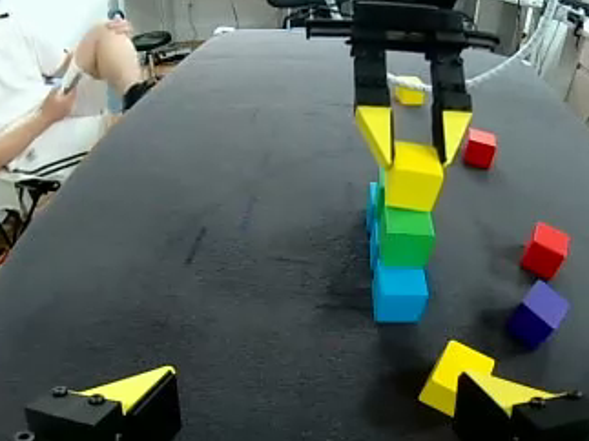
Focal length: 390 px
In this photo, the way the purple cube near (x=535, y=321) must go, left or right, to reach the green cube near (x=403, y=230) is left.
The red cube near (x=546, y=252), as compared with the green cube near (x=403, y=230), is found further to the right in the image.
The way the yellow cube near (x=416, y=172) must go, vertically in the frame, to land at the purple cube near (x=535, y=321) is down.
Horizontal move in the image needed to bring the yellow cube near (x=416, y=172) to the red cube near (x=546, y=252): right.
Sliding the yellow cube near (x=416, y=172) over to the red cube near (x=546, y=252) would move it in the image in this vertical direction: down.
